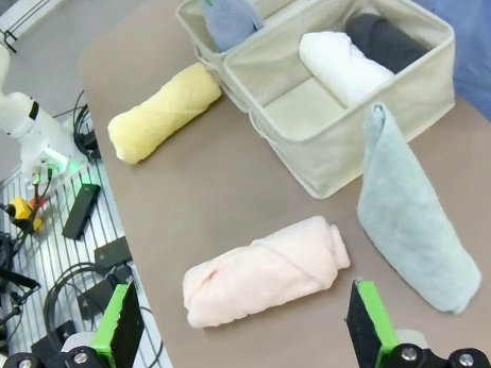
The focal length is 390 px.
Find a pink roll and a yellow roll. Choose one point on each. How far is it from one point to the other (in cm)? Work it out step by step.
Pink roll: at (289, 265), depth ≈ 44.4 cm
Yellow roll: at (137, 130), depth ≈ 67.2 cm
Offset across the image ≈ 30.8 cm
Depth offset = 67.2 − 44.4 = 22.8 cm
Total distance = √(offset across the image² + depth offset²) = √(30.8² + 22.8²) = 38.3 cm
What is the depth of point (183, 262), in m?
0.59
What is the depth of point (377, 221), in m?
0.43
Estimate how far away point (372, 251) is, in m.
0.49
